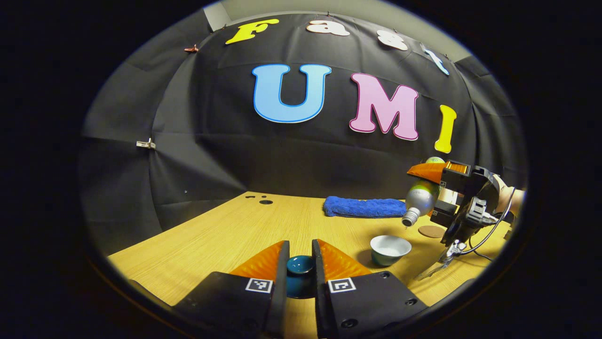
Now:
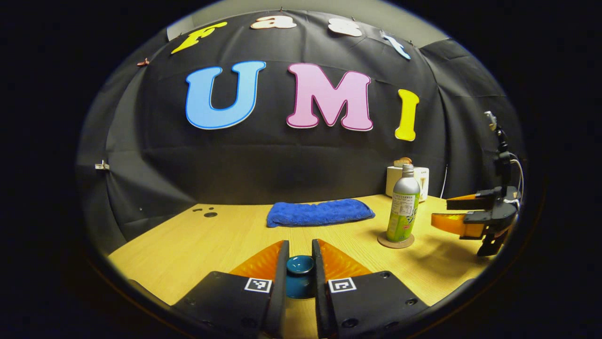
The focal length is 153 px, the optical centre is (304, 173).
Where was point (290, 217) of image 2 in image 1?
[347, 208]
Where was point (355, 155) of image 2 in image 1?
[401, 161]
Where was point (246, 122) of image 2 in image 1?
[313, 120]
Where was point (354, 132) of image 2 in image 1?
[403, 140]
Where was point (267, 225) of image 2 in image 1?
[325, 214]
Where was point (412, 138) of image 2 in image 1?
[448, 151]
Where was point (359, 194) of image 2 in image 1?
[398, 195]
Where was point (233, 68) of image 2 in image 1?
[301, 68]
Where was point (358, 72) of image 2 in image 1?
[408, 87]
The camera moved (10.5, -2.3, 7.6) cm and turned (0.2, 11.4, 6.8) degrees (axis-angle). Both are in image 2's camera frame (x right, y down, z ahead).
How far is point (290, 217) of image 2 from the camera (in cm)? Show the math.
In image 1: (347, 208)
Lens distortion: too large to triangulate
Depth by eye ≈ 44.5 cm
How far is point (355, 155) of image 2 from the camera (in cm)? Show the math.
In image 1: (401, 161)
Lens distortion: too large to triangulate
Depth by eye ≈ 63.7 cm
